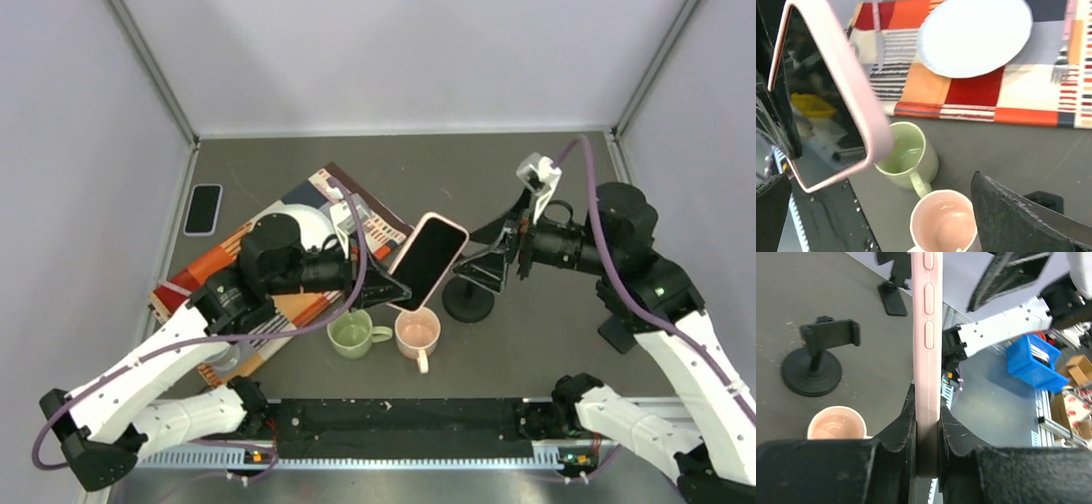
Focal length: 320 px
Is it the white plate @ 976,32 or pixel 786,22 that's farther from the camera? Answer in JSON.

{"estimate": "white plate @ 976,32"}

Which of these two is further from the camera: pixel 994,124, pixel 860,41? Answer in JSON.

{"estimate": "pixel 860,41"}

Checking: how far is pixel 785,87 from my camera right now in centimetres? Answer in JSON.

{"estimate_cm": 16.6}

